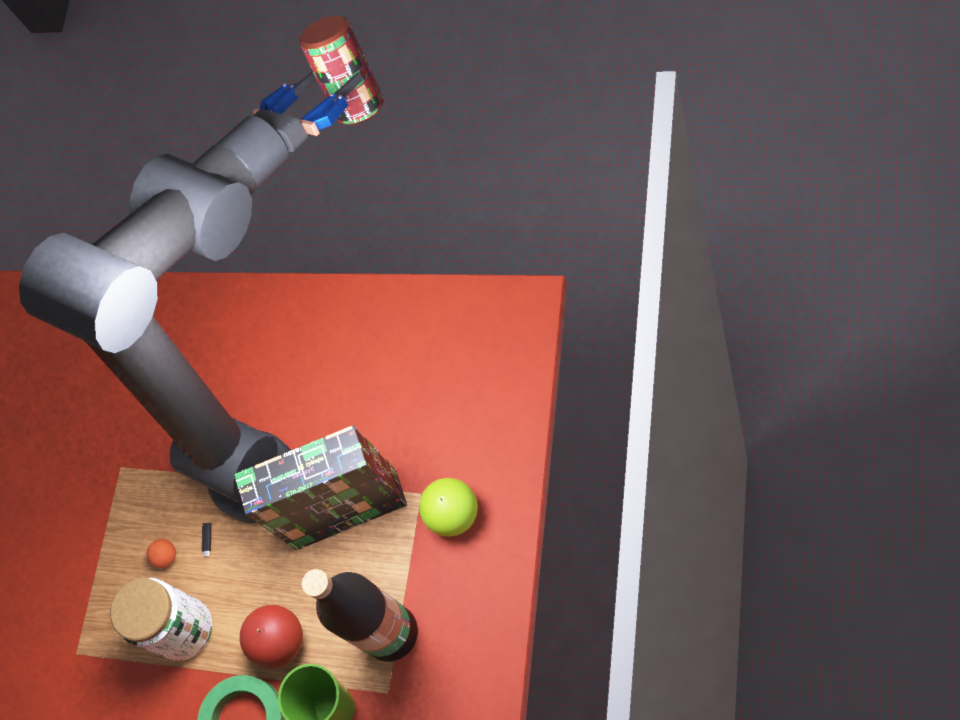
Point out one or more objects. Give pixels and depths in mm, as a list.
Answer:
- plug [206,538]: 1985 mm
- box [321,488]: 1791 mm

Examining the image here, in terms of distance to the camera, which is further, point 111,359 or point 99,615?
point 99,615

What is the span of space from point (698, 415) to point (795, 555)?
950mm

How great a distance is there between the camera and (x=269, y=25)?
133.65 inches

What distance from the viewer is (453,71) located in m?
3.233

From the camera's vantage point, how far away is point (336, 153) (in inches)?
126.94

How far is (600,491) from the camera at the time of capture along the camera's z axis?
2807 millimetres

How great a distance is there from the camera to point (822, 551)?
105.15 inches

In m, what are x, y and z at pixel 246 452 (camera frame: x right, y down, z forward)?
(-0.297, 0.118, 1.838)

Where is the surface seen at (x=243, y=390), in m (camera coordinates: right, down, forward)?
(-0.338, 0.044, 2.063)

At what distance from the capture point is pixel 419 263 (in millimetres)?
3077

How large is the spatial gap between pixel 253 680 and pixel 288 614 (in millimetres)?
100

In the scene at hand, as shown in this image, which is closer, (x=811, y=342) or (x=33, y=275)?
(x=33, y=275)

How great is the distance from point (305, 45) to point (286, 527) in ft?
2.004

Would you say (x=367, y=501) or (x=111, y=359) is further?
(x=367, y=501)

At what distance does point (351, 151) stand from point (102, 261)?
1.779 metres

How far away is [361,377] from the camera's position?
2029mm

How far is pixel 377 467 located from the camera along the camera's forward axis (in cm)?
183.7
